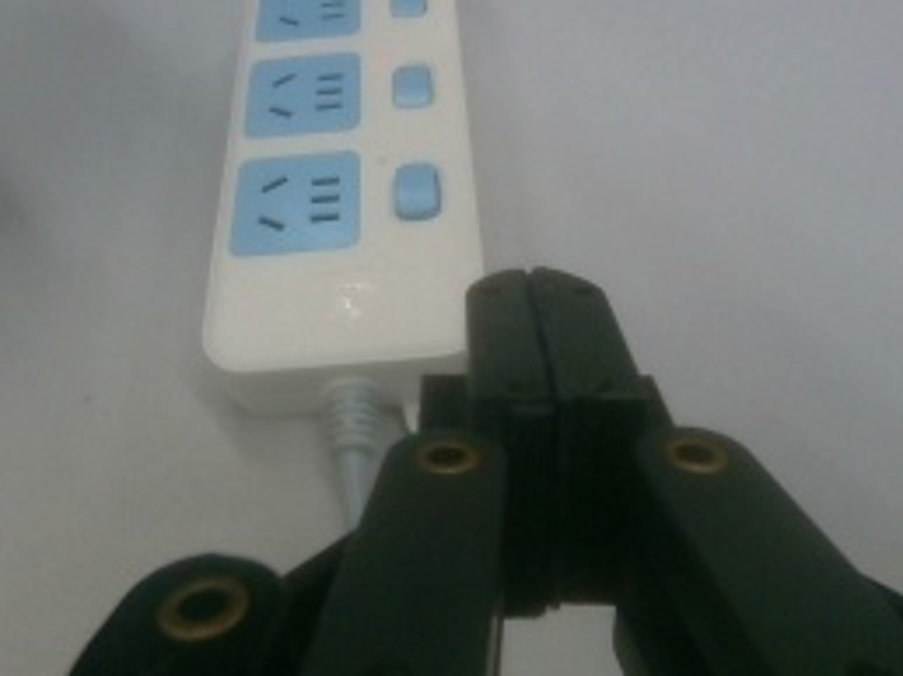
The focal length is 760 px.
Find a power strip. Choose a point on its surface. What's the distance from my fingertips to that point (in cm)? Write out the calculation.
Where the fingertips would meet: at (520, 324), depth ≈ 11.2 cm
Power strip: at (344, 264), depth ≈ 19.4 cm
Forward = object depth - fingertip depth = 19.4 - 11.2 = 8.2 cm
Right of the fingertips ≈ -3.8 cm
Down from the fingertips ≈ -1.0 cm
Distance = sqrt(forward^2 + right^2 + down^2) = sqrt(8.2^2 + (-3.8)^2 + (-1.0)^2) = 9.1 cm
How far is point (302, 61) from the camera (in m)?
0.238
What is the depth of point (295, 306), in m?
0.189
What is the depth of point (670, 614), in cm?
6.4
